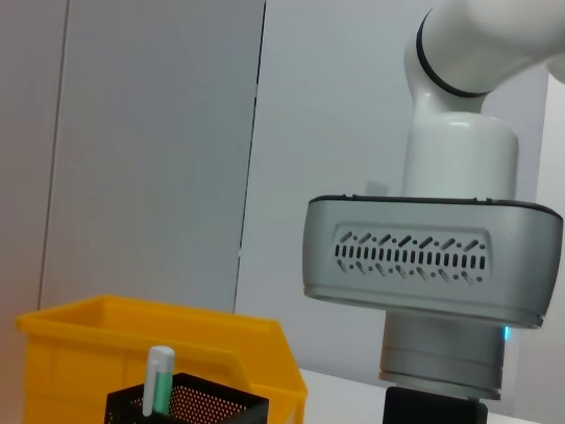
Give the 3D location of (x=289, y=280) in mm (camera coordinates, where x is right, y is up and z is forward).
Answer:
(10, -103, 945)

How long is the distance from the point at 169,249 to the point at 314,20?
40.7 cm

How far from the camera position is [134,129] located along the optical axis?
0.703m

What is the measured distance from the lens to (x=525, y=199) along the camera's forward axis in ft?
2.772

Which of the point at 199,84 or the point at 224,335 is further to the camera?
the point at 199,84

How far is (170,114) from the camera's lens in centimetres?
76.4

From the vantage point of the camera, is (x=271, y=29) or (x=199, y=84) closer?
(x=199, y=84)

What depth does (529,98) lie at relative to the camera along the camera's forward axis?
840mm

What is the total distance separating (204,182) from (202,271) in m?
0.124

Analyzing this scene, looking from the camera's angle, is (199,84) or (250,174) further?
(250,174)

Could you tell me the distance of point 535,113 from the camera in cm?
83.8

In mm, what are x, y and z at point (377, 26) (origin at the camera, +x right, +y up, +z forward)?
(135, 263, 905)

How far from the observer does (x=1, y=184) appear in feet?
1.768

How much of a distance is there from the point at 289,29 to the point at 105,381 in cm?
62.9

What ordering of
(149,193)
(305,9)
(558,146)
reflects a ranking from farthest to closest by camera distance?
(558,146)
(305,9)
(149,193)

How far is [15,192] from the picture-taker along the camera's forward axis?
553 mm

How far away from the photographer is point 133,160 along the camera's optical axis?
707mm

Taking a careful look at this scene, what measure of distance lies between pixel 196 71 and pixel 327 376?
0.450 m

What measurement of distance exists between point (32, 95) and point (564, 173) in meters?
2.104

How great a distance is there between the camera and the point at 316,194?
933 mm

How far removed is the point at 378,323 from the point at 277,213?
217 millimetres

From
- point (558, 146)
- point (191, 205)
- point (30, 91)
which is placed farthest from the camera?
point (558, 146)

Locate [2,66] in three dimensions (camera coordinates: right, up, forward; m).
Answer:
(-0.234, 0.122, 0.527)
